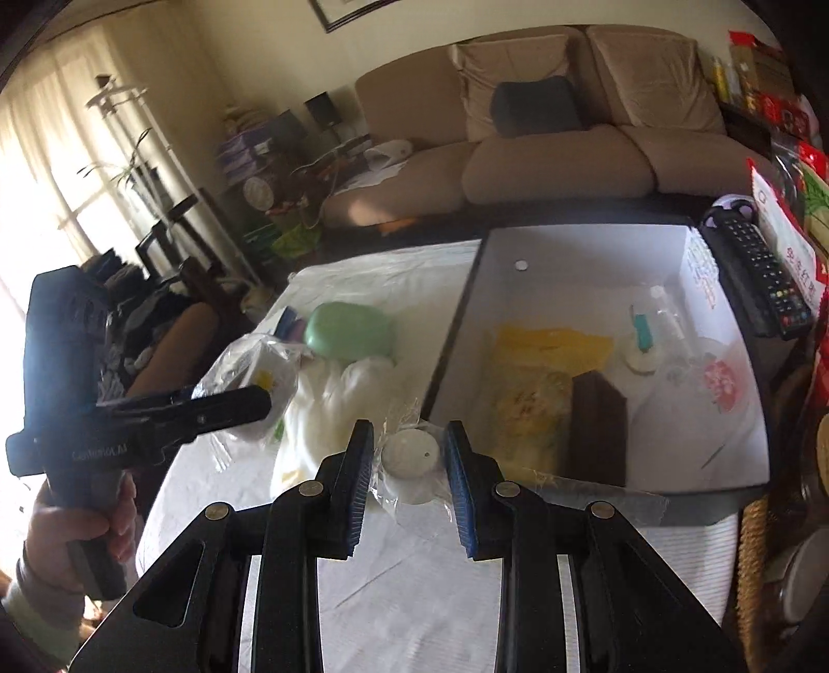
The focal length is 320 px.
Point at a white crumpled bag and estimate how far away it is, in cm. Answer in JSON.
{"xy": [322, 414], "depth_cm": 37.0}
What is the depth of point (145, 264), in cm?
115.6
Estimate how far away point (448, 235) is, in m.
1.084
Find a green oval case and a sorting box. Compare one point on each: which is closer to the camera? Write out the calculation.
Green oval case: pixel (347, 332), depth ~ 43.5 cm
Sorting box: pixel (596, 249), depth ~ 35.4 cm
Depths: 35.4 < 43.5
Closer: sorting box
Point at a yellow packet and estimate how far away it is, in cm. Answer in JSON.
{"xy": [549, 347], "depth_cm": 32.0}
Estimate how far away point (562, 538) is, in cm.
6.1
